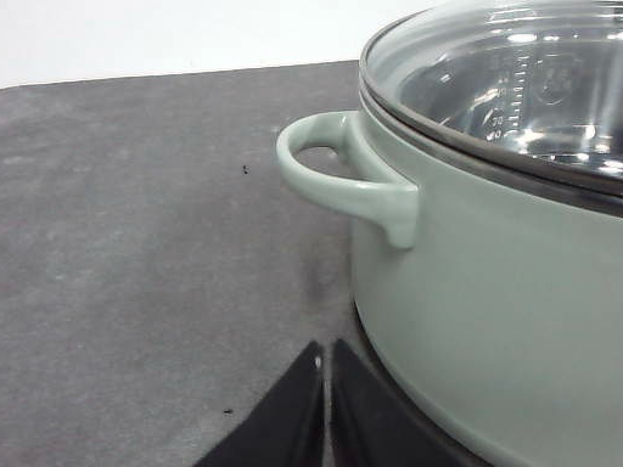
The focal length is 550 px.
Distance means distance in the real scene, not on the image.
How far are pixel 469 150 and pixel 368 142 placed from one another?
5.4cm

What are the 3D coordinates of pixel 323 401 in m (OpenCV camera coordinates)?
(0.002, 0.032, 0.106)

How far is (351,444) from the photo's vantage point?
90 millimetres

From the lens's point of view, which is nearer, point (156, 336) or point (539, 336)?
point (539, 336)

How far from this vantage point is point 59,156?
521 millimetres

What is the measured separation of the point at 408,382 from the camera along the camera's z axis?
233mm

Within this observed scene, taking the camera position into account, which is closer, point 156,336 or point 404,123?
point 404,123

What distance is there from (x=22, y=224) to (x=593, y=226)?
1.317 ft

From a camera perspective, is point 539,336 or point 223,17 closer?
point 539,336

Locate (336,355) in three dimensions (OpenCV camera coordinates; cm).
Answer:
(0.5, 2.6, 11.7)

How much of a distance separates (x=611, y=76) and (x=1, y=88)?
0.68 m

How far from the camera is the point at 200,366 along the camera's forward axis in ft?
0.95

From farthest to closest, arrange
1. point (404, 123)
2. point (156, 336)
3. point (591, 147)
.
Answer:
point (591, 147) > point (156, 336) > point (404, 123)

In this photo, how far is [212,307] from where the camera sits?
0.33m

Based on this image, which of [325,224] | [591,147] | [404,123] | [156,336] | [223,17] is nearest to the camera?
[404,123]

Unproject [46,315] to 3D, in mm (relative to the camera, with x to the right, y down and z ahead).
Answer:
(-154, 48, 333)

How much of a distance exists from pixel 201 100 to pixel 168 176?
0.19 meters

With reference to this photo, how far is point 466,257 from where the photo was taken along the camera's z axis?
0.17m

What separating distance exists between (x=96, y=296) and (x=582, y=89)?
0.32 m

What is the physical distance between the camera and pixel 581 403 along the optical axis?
0.543ft

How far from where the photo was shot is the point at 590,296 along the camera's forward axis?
5.81 inches

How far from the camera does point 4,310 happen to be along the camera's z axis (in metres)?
0.34

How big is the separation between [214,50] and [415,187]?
1.903ft
